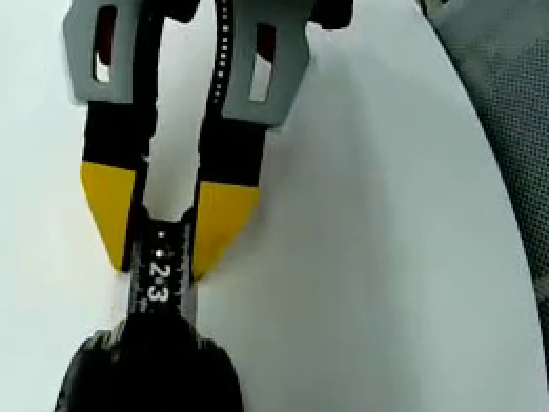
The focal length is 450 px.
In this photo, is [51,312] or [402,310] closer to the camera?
[51,312]

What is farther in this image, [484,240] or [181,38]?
[181,38]

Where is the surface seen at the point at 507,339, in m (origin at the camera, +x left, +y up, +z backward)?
(-0.128, -0.065, -0.207)

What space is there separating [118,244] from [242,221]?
1.98 inches

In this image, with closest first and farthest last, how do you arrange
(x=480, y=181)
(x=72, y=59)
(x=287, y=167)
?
(x=72, y=59)
(x=287, y=167)
(x=480, y=181)

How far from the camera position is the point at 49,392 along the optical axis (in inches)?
5.69

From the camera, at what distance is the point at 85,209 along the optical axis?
188mm

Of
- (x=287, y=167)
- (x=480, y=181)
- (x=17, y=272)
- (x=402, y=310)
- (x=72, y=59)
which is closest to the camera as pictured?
(x=72, y=59)

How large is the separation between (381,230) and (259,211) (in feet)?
0.207

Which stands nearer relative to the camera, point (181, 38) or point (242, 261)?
point (242, 261)

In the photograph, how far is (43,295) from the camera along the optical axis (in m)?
0.163

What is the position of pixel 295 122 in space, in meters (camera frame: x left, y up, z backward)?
(-0.013, 0.045, -0.244)

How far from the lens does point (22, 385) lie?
143 millimetres

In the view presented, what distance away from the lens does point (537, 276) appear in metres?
0.245

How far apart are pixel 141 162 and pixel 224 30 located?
5.8cm

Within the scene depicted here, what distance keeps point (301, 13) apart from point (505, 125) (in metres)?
0.219

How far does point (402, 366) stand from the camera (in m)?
0.186

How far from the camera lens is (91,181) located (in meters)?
0.158

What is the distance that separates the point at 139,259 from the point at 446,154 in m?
0.193

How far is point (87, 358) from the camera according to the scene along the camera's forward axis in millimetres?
91

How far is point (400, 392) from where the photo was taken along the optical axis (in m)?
0.180

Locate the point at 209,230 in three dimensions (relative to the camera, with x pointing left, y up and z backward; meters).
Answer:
(0.025, -0.009, -0.168)

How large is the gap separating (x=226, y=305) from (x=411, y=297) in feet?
0.294
